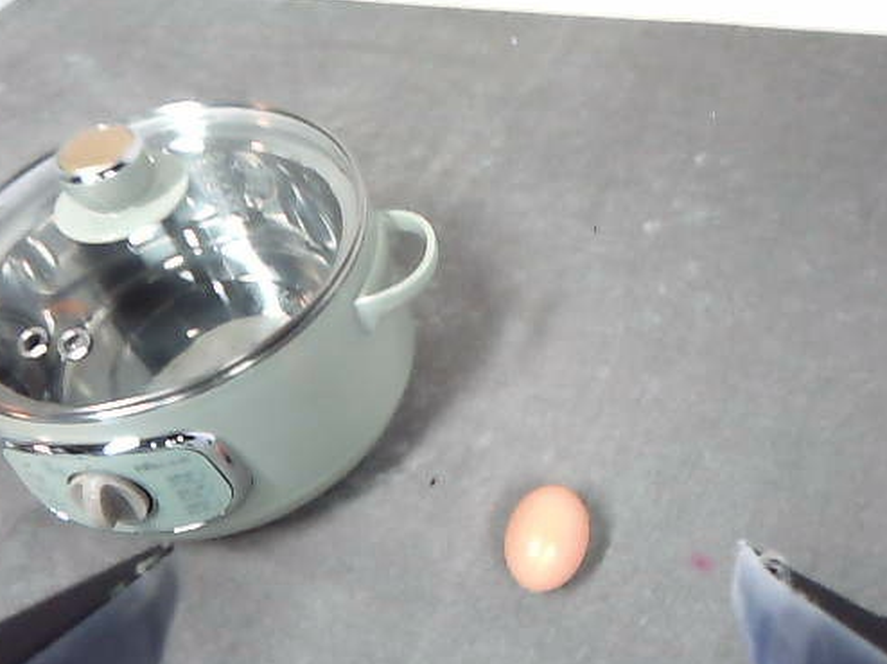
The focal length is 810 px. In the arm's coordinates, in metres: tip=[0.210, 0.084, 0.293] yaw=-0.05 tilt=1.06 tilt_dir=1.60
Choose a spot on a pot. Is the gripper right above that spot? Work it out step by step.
Pot: at (309, 422)
Spot straight below the gripper: below the picture
Error right in the picture ≈ -0.111 m
Error up in the picture ≈ 0.196 m
Picture right, in the arm's axes = (cos(yaw), sin(yaw)) = (cos(-0.05), sin(-0.05)) = (0.999, -0.050)
Picture up, in the arm's axes = (-sin(yaw), cos(yaw)) = (0.050, 0.999)
Move = error right × picture right + error up × picture up = -0.111 × (0.999, -0.050) + 0.196 × (0.050, 0.999) = (-0.101, 0.201) m
New position = tip + move = (0.210, 0.084) + (-0.101, 0.201) = (0.109, 0.285) m
Distance to move = √((-0.101)² + 0.201²) = 0.225 m
Lined up (within 0.02 m)? 0.225 ≥ 0.02, so no
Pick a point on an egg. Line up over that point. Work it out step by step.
Egg: at (546, 537)
Spot straight below the gripper: below the picture
Error right in the picture ≈ 0.009 m
Error up in the picture ≈ 0.145 m
Picture right, in the arm's axes = (cos(yaw), sin(yaw)) = (cos(-0.05), sin(-0.05)) = (0.999, -0.050)
Picture up, in the arm's axes = (-sin(yaw), cos(yaw)) = (0.050, 0.999)
Move = error right × picture right + error up × picture up = 0.009 × (0.999, -0.050) + 0.145 × (0.050, 0.999) = (0.016, 0.144) m
New position = tip + move = (0.210, 0.084) + (0.016, 0.144) = (0.226, 0.228) m
Distance to move = √(0.016² + 0.144²) = 0.145 m
Already lined up (within 0.02 m)? 0.145 ≥ 0.02, so no
